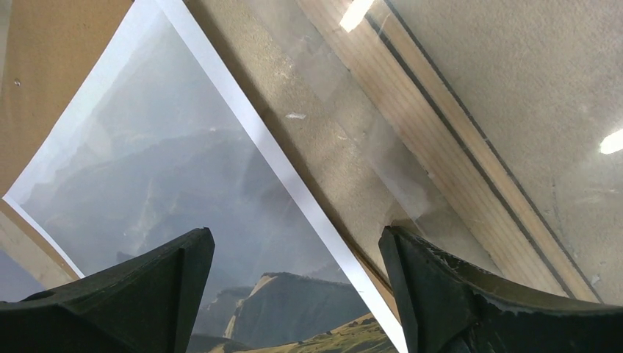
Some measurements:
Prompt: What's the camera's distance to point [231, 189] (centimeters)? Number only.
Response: 17.6

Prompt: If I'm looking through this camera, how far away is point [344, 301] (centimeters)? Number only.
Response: 18.2

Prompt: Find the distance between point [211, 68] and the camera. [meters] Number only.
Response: 0.145

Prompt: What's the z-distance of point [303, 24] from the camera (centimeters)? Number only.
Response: 12.2

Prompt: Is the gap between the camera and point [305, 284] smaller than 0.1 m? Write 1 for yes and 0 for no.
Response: 0

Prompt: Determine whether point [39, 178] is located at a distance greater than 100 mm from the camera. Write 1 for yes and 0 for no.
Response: 1

